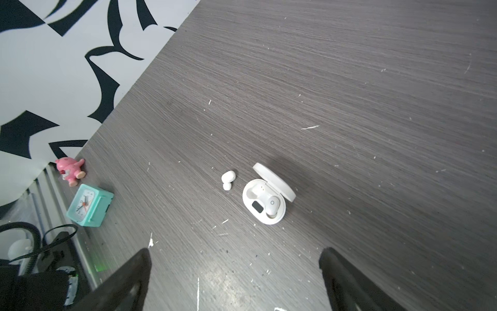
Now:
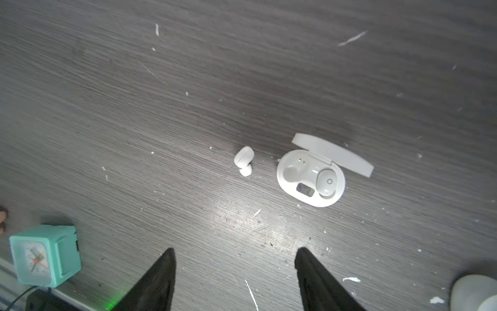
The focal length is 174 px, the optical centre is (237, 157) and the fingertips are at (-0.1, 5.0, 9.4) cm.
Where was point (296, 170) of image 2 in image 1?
[257, 194]
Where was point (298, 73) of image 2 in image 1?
[275, 138]
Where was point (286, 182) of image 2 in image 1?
[247, 198]
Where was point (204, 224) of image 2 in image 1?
[188, 218]
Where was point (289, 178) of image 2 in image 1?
[249, 195]
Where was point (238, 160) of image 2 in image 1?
[223, 177]
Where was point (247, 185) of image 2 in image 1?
[225, 199]
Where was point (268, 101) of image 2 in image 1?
[254, 150]
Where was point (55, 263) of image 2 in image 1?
[91, 210]
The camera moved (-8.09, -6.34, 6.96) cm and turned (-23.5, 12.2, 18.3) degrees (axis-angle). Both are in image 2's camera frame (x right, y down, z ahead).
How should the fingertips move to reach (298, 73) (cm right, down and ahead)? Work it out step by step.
Match in image 1: (275, 138)
Lens distortion: small
Corrected for the turn = (275, 138) rotated by (23.5, -12.2, -18.3) degrees = (219, 53)
Parallax in x = 219 - 298 = -79 px
Pixels from centre = 219 - 237 = -18 px
Depth = (focal length * move right - pixels from centre * move ahead) / parallax = (174 * (-8.09) - (-18) * 6.96) / (-79) = (-1407.66 - (-125.28)) / (-79) = -1282.38 / (-79) = 16.2 cm
Right of the camera: about 5.7 cm
Down from the camera: about -7.3 cm
Offset = (right, down, depth) - fingertips = (5.7, -7.3, 16.2) - (-0.1, 5.0, 9.4) = (5.8, -12.3, 6.8) cm
Between the fingers? no
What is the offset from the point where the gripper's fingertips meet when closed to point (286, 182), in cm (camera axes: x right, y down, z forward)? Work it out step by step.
Match in image 1: (247, 198)
Lens distortion: small
Corrected for the turn = (247, 198) rotated by (23.5, -12.2, -18.3) degrees = (211, 127)
Parallax in x = 211 - 286 = -75 px
Pixels from centre = 211 - 237 = -26 px
Depth = (focal length * move right - pixels from centre * move ahead) / parallax = (174 * (-8.09) - (-26) * 6.96) / (-75) = (-1407.66 - (-180.96)) / (-75) = -1226.7 / (-75) = 16.4 cm
Right of the camera: about 4.6 cm
Down from the camera: about 2.2 cm
Offset = (right, down, depth) - fingertips = (4.6, 2.2, 16.4) - (-0.1, 5.0, 9.4) = (4.7, -2.8, 7.0) cm
Between the fingers? no
